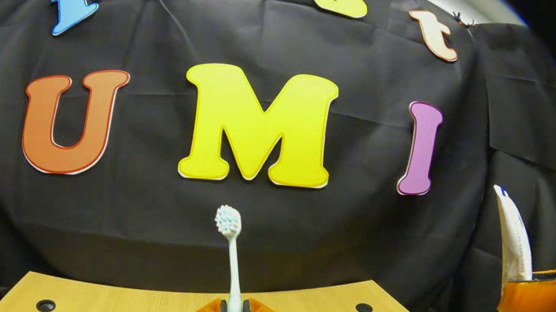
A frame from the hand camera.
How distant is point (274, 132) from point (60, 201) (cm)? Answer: about 53.0 centimetres
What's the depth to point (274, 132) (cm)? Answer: about 55.0 centimetres
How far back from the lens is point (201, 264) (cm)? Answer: about 50.4 centimetres
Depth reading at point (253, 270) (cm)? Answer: about 54.5 centimetres
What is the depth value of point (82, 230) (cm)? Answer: about 40.6 centimetres
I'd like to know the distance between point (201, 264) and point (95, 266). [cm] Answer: about 28.0 centimetres
